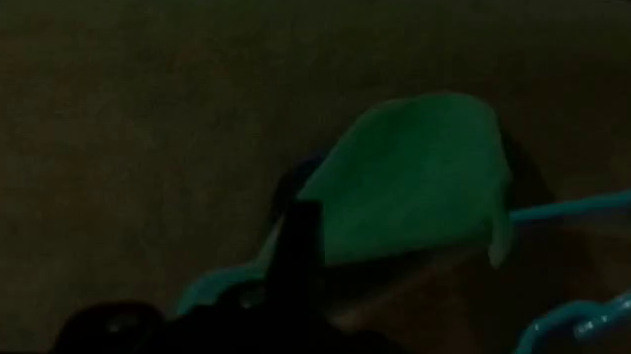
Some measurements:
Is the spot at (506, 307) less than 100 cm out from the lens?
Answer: yep
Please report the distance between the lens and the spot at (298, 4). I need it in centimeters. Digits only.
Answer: 51.1
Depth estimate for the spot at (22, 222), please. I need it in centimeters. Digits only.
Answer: 60.9
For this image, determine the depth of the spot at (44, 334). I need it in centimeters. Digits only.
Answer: 64.7
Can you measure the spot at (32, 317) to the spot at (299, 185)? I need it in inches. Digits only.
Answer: 10.9
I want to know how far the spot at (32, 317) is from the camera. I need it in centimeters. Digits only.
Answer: 64.2
